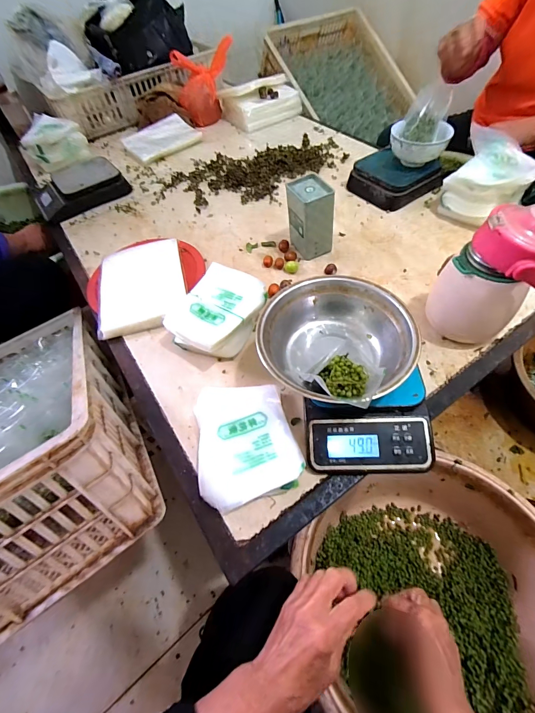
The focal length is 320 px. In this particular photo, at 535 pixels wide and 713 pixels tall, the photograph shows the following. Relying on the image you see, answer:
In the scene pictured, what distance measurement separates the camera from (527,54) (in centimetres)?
74.9

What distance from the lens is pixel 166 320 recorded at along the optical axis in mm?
497

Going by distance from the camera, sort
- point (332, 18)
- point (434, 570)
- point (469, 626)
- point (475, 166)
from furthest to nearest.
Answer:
1. point (332, 18)
2. point (475, 166)
3. point (434, 570)
4. point (469, 626)

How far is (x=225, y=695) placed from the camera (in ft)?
0.892

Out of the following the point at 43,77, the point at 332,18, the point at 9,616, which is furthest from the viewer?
the point at 332,18

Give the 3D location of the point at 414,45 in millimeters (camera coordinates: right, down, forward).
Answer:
(569, -1201, 1233)

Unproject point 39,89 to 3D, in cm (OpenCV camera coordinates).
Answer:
(-72.4, -84.6, 101.3)

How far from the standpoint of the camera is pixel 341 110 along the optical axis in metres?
1.200

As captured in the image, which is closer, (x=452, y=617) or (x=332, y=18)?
(x=452, y=617)

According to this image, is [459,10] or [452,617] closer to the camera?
[452,617]

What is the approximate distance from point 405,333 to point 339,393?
0.412 feet

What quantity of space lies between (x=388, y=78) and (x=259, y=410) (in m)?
1.497

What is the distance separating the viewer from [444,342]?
49.8 centimetres

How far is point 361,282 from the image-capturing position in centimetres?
43.3

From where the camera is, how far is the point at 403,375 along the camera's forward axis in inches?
13.73

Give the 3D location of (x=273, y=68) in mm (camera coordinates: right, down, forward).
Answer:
(23, -1092, 1211)

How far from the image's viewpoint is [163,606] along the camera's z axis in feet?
2.268

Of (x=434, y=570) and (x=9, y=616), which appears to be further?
(x=434, y=570)

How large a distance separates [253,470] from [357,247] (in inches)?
19.09

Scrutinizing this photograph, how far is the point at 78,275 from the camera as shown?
26.59 inches

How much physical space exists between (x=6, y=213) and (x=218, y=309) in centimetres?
98.1

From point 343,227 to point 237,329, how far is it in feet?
1.217

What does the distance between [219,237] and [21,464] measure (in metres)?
0.561
